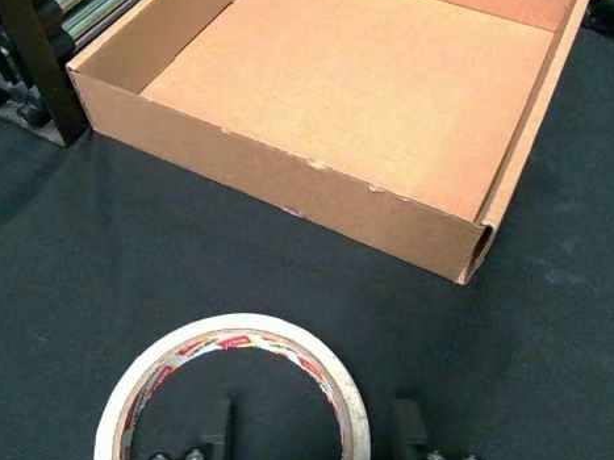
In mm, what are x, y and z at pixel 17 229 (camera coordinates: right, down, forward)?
(-130, 0, 229)

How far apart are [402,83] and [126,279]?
0.585ft

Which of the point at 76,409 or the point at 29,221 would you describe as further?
the point at 29,221

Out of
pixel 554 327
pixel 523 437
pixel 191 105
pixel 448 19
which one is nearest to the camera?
pixel 523 437

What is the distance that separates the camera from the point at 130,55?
26.7cm

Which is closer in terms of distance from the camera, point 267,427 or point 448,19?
point 267,427

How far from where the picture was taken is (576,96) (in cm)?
28.4

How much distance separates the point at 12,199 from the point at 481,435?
0.226m

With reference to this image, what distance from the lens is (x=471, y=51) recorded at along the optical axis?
30.5cm

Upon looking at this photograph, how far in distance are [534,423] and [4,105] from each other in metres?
0.288

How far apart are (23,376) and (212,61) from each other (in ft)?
0.640

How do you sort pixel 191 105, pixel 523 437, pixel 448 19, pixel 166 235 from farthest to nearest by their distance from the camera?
pixel 448 19 > pixel 191 105 > pixel 166 235 > pixel 523 437

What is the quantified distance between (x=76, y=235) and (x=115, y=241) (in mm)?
18

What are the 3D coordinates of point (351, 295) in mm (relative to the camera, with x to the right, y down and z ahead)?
(18, 27, 210)

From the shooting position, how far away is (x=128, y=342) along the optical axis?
7.74 inches

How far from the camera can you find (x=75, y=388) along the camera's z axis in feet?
0.608

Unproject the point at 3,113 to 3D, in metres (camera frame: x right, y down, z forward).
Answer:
(-0.158, -0.060, 0.268)

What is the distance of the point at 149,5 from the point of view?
26.7 cm

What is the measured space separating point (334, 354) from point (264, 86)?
15.9 cm

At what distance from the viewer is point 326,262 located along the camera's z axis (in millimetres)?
219

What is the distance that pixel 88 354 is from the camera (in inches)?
7.61

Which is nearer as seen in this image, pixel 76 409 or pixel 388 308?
pixel 76 409

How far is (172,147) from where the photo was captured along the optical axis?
0.800ft
